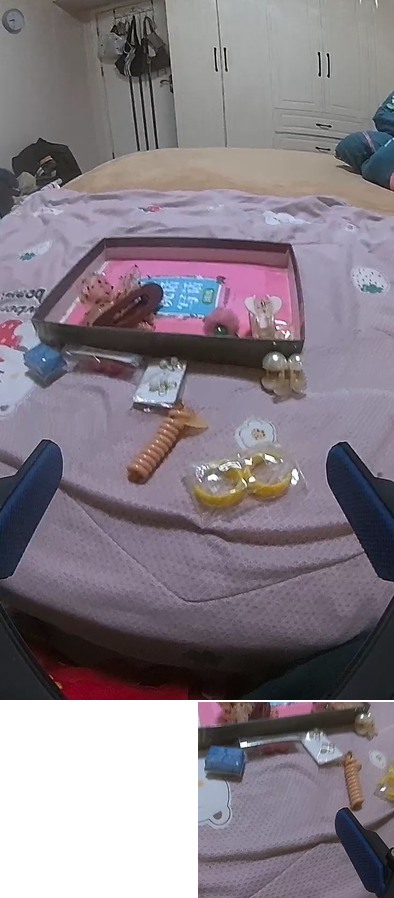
1. What's the camera's distance to point (283, 815) in centimetres?
21.6
2. What's the camera's distance to the pink strawberry-print bedspread at (269, 874) in centimetres?
18.5
3. What's the camera's distance to point (276, 729) in centimetres?
26.0
